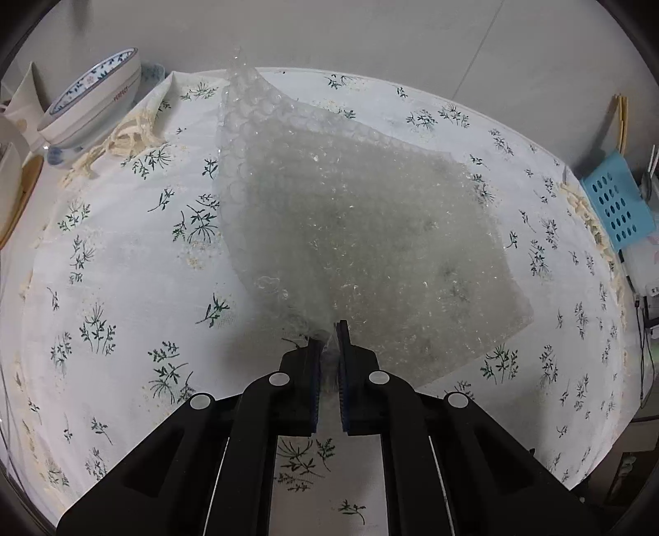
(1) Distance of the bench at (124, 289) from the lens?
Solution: 5.6 inches.
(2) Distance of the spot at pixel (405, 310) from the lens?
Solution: 6.4 inches.
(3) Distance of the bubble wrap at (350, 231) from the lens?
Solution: 6.9 inches.
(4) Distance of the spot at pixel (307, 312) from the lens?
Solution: 6.1 inches.
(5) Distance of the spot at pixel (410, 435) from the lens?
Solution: 2.1 inches.
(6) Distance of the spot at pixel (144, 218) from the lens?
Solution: 6.4 inches.
